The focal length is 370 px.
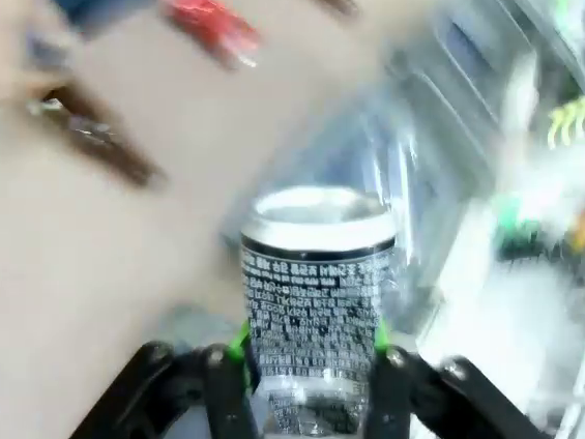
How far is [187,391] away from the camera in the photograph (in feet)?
0.313

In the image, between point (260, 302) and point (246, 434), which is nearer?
point (246, 434)

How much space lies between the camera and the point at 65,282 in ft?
0.878

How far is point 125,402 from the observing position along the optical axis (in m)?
0.081

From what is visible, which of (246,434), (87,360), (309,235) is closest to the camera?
(246,434)

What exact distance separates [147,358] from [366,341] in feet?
0.202

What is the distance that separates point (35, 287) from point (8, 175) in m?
0.109

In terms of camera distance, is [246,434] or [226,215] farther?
[226,215]

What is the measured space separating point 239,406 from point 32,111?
0.351m

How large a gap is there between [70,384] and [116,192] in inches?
6.72

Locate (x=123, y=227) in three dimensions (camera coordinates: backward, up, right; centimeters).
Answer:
(-30.4, -0.6, -14.7)

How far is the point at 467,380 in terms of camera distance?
0.289 ft

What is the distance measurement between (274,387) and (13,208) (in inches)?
11.73

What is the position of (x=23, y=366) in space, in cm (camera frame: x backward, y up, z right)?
(-22.7, -11.4, -21.5)

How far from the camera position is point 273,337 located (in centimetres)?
10.1

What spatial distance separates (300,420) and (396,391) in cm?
3.2

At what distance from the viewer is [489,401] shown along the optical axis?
0.261 feet

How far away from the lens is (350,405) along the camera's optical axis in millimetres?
98

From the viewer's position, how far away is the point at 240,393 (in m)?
0.086

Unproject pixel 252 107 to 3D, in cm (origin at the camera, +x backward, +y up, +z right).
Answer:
(-38.4, 12.0, -4.3)

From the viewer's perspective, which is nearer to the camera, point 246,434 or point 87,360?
point 246,434

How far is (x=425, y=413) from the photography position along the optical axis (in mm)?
94

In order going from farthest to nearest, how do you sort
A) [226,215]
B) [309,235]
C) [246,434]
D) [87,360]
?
[226,215], [87,360], [309,235], [246,434]
